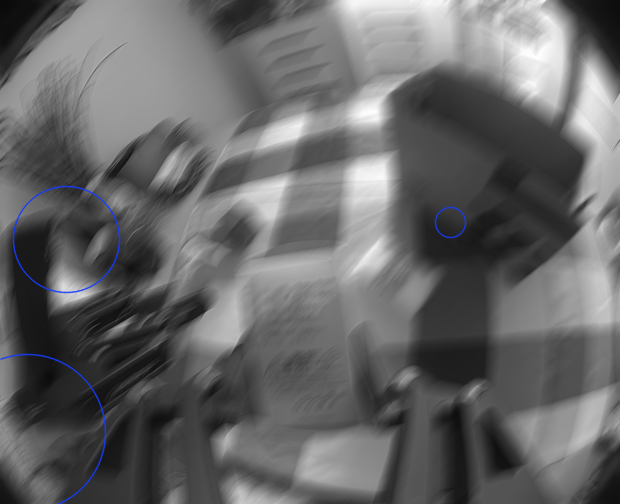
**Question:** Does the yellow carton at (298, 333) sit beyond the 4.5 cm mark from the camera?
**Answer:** yes

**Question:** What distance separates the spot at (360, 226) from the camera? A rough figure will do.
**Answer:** roughly 32 cm

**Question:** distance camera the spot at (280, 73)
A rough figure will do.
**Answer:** roughly 87 cm

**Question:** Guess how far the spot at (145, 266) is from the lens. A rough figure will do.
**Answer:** roughly 41 cm

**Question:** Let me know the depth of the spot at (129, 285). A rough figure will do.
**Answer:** roughly 44 cm

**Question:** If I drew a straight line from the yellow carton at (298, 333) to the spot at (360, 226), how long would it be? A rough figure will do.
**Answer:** roughly 26 cm

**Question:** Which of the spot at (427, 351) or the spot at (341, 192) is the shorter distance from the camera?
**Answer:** the spot at (427, 351)

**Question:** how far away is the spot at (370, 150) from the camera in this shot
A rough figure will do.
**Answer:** roughly 37 cm

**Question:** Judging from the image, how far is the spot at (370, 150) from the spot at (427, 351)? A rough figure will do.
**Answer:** roughly 33 cm

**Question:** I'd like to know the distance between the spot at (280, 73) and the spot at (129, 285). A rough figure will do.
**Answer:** roughly 112 cm

